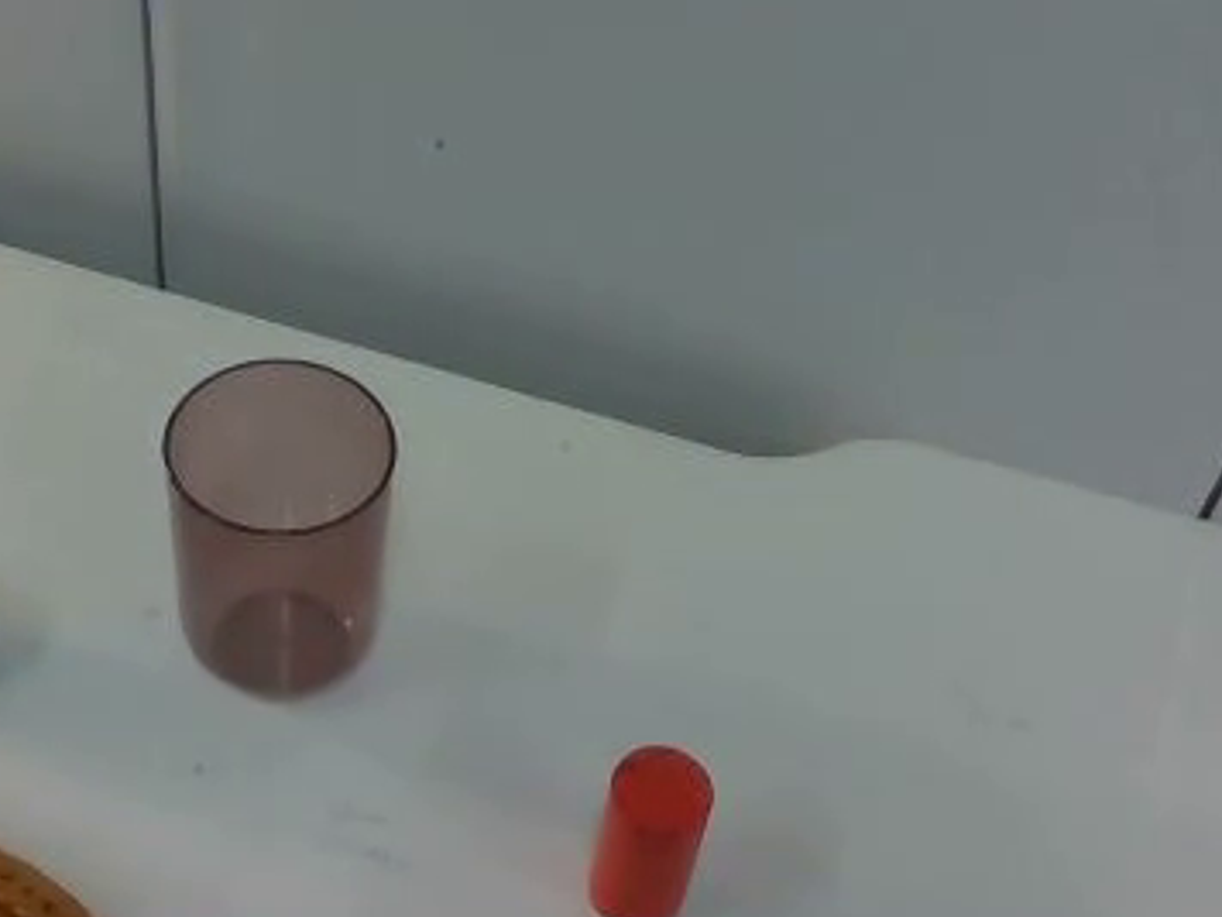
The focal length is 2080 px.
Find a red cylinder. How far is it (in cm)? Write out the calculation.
Position in the image: (660, 784)
Edge pixels: (604, 828), (697, 849)
Size in the image = √((697 − 604)² + (849 − 828)²) = 95 px
True size ≈ 2.7 cm
Distance = focal length × true size / size in the image = 2080 × 2.7 / 95 = 59.1 cm
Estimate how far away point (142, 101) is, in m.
0.777
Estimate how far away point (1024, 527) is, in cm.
75.3
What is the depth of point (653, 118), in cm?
70.4
